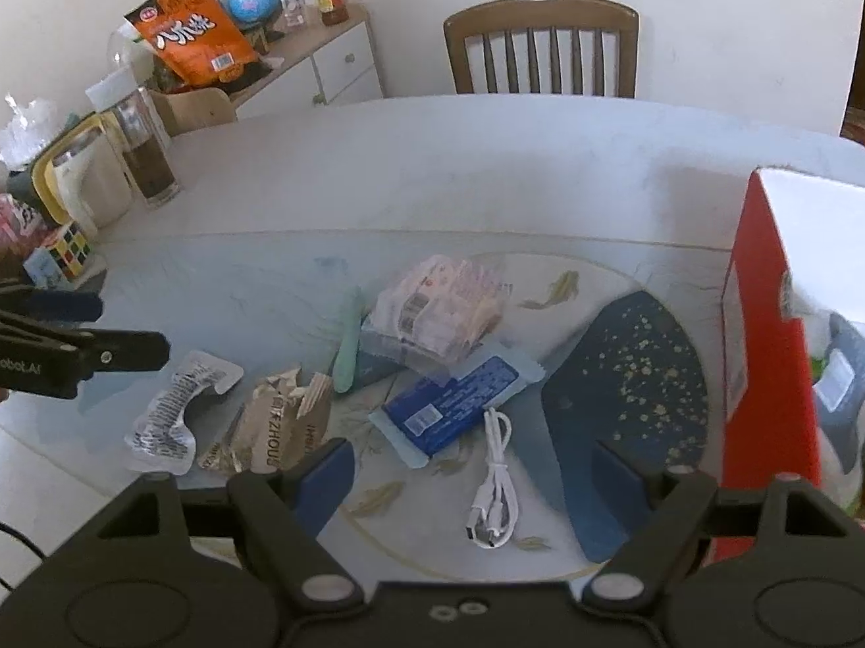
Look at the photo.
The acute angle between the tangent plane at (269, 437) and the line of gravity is 76 deg.
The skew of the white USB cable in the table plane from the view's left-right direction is 75 deg.
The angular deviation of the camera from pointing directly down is 44 deg.
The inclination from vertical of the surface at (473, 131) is 90 deg.
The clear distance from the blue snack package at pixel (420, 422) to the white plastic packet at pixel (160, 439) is 12.3 cm.
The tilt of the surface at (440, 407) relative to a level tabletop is 1 deg.
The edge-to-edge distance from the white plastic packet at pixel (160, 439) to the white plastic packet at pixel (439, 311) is 10.3 cm.
